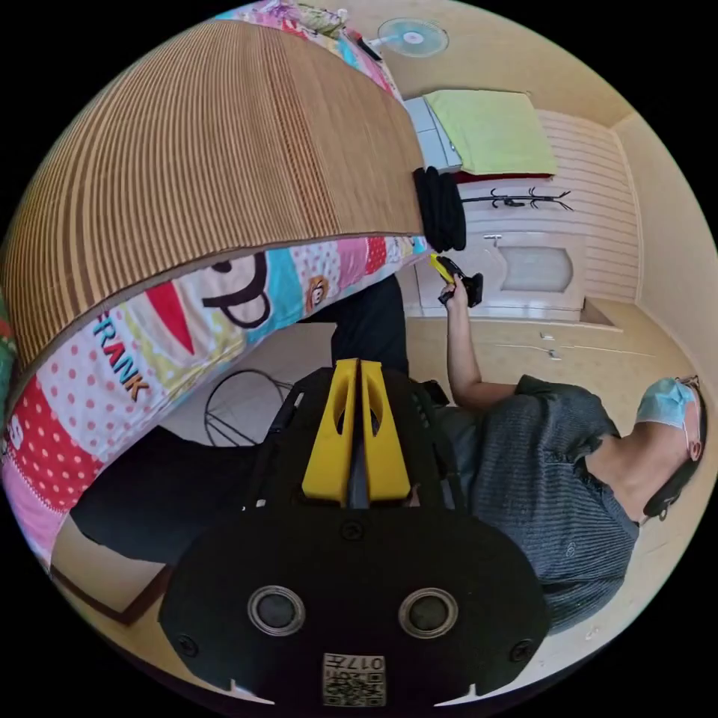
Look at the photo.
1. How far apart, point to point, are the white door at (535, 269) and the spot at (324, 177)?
267.0 cm
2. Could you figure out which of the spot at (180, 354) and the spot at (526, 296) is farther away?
The spot at (526, 296)
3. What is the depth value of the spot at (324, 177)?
32.2 cm
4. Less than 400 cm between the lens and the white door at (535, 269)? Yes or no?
Yes
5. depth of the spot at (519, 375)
104.5 cm
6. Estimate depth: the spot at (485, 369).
119.6 cm
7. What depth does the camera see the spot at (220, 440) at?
77.9 cm
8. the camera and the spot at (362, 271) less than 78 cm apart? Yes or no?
Yes
